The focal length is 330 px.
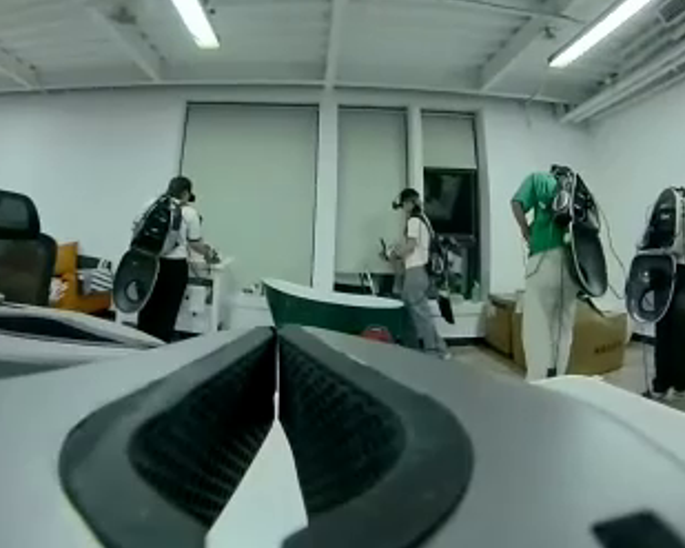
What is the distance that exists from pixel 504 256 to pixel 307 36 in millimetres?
3101

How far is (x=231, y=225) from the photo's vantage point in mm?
3510

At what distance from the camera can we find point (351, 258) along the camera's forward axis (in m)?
3.743

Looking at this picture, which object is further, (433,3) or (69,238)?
(69,238)

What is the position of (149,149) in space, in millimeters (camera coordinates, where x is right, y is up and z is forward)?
(-2165, 1301, 3168)

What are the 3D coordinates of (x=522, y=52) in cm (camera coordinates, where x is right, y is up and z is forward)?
(171.7, 183.0, 245.2)

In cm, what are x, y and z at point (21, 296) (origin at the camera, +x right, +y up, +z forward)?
(-116.7, -17.7, 94.8)

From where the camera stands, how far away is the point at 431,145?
12.107 ft

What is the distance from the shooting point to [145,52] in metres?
2.402

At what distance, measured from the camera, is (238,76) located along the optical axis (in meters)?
3.010

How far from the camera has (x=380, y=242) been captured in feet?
12.327

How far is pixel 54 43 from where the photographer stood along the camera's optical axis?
6.969ft

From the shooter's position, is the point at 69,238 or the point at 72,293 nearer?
the point at 72,293

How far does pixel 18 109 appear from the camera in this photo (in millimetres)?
2825

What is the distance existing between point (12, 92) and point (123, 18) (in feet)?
10.530

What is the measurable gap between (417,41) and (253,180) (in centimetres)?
224.5

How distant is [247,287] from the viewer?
3.621 m

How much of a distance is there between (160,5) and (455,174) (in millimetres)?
3555

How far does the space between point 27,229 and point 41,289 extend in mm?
241

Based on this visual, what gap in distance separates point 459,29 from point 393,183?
5.731ft
